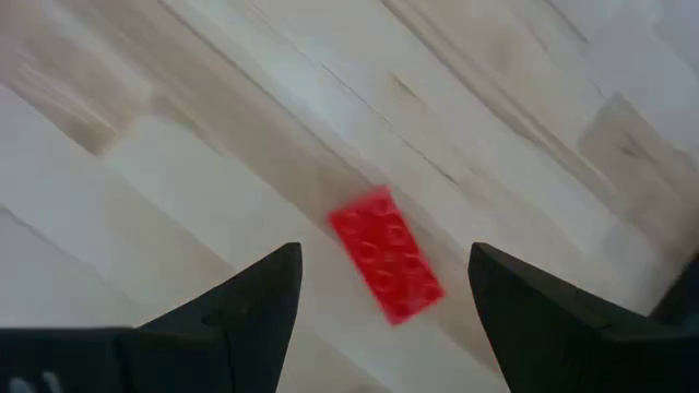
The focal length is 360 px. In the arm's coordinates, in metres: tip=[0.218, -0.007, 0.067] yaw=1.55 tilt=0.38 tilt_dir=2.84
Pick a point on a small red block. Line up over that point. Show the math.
Small red block: at (386, 270)
Where the gripper would land: (362, 239)
Offset right in the image ≈ 0.011 m
Offset up in the image ≈ -0.015 m
Image right, in the arm's axes = (cos(yaw), sin(yaw)) = (cos(1.55), sin(1.55)) = (0.021, 1.000)
Image up, in the arm's axes = (-sin(yaw), cos(yaw)) = (-1.000, 0.021)
Move = offset right * image right + offset up * image up = 0.011 * (0.021, 1.000) + (-0.015) * (-1.000, 0.021) = (0.015, 0.011) m
New position = tip + move = (0.218, -0.007) + (0.015, 0.011) = (0.233, 0.004) m
Distance to move = sqrt(0.015^2 + 0.011^2) = 0.019 m
Already lined up (within 0.02 m)? 0.019 < 0.02, so yes
